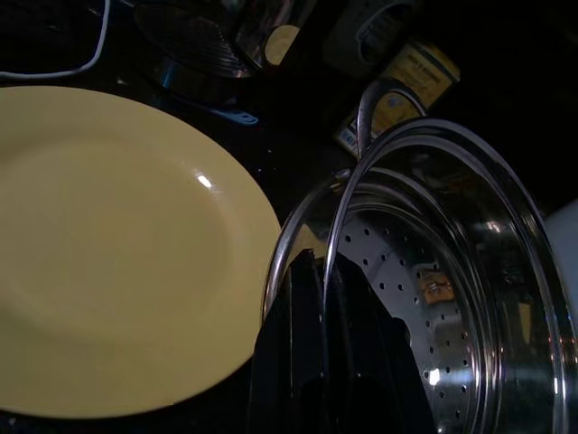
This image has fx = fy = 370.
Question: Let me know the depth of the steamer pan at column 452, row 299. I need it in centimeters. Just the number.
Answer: 19.2

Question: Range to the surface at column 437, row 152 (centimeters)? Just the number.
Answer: 16.5

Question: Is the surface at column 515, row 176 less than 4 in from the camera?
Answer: Nope

